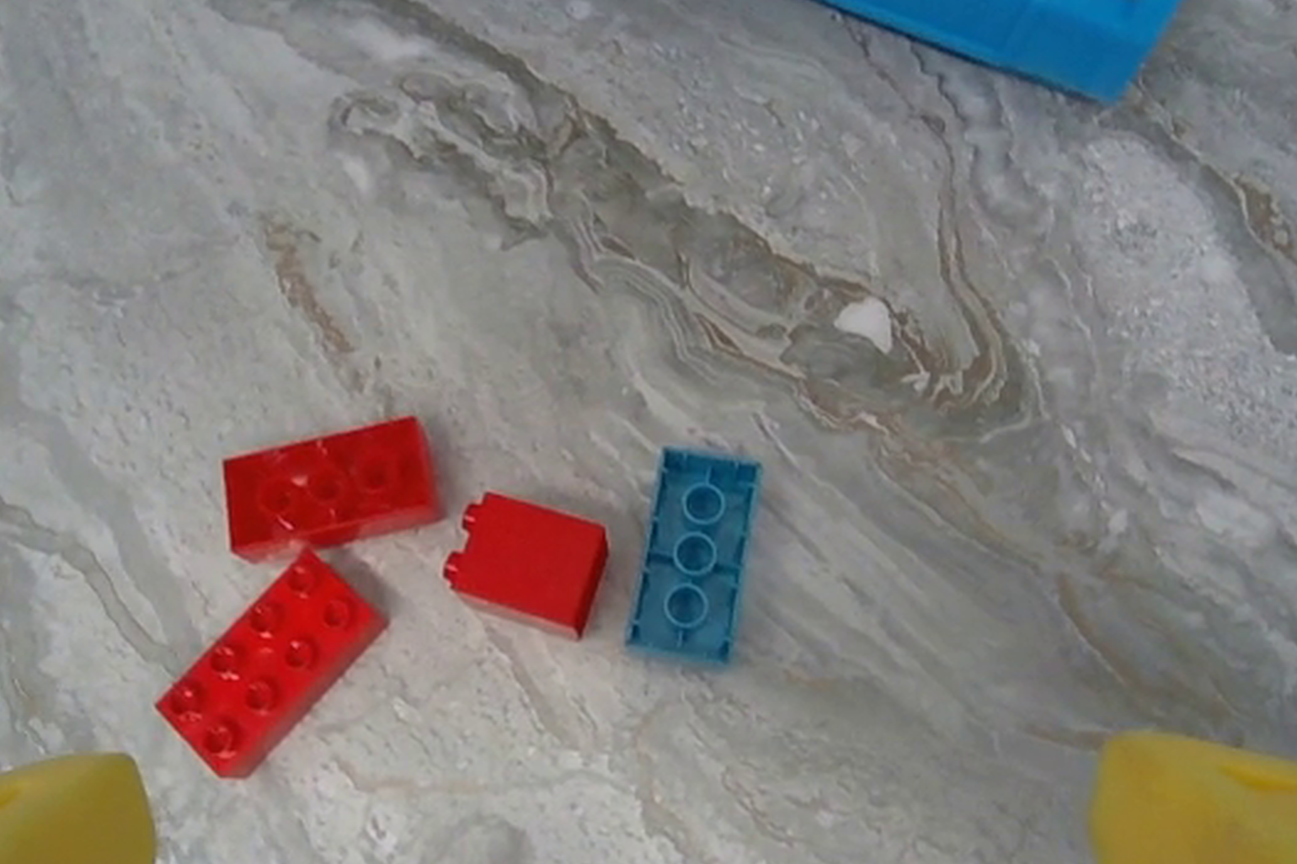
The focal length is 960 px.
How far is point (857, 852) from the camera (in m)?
0.28
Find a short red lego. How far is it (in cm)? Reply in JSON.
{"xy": [532, 562], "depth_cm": 28.3}
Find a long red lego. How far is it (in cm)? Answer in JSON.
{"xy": [306, 628], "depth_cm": 29.1}
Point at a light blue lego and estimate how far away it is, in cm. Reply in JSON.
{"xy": [707, 493], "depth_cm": 30.0}
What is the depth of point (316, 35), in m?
0.40
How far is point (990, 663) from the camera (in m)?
0.30
